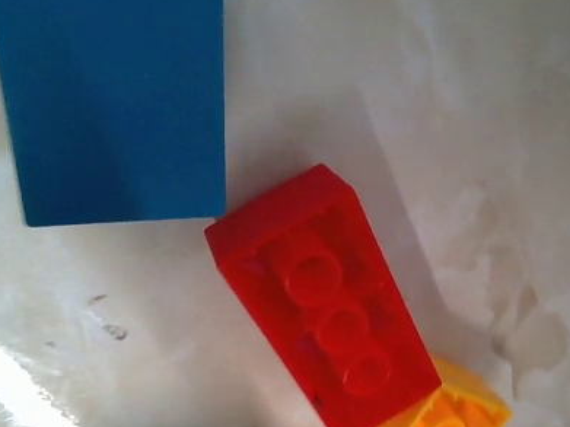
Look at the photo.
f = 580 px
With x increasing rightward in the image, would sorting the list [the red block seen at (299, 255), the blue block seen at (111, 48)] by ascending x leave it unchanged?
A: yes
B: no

B

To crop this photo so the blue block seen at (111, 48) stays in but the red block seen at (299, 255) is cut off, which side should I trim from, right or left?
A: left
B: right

B

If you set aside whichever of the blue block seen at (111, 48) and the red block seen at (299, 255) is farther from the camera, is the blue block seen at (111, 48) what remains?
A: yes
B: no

A

